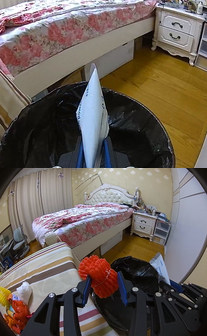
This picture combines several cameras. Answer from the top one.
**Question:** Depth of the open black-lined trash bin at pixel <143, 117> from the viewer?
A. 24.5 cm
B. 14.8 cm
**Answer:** A. 24.5 cm

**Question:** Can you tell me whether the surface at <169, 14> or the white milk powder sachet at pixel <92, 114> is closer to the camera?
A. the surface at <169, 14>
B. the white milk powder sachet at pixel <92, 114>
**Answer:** B. the white milk powder sachet at pixel <92, 114>

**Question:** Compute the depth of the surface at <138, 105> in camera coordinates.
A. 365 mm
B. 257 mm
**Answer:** B. 257 mm

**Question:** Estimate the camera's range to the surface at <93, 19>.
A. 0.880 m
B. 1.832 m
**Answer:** A. 0.880 m

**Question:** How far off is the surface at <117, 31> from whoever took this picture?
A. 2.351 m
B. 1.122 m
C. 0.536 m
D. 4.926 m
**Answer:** B. 1.122 m

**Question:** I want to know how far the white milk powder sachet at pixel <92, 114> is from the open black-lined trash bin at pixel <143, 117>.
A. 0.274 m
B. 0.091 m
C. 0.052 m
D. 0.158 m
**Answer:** D. 0.158 m

